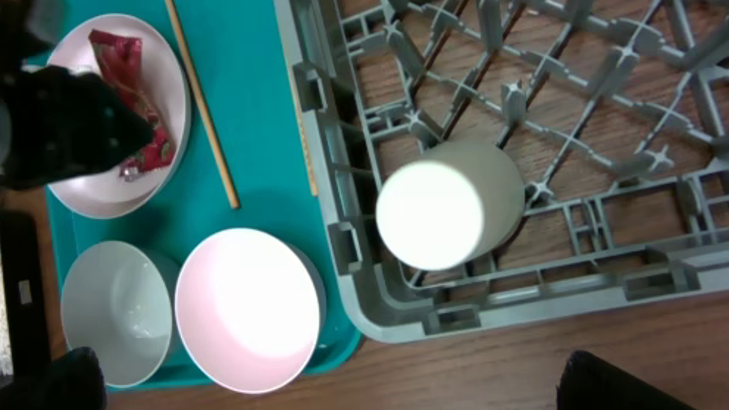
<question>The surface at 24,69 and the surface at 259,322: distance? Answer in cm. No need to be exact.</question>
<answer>Around 24 cm.</answer>
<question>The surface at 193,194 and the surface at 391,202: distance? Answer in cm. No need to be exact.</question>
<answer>Around 23 cm.</answer>
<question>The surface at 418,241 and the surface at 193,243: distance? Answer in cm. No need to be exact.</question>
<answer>Around 24 cm.</answer>
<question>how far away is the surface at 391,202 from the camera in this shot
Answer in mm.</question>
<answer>The camera is 249 mm from the surface at 391,202.</answer>
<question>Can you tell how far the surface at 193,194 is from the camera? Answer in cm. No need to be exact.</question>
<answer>I'd estimate 41 cm.</answer>
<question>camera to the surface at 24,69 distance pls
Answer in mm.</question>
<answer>The camera is 280 mm from the surface at 24,69.</answer>
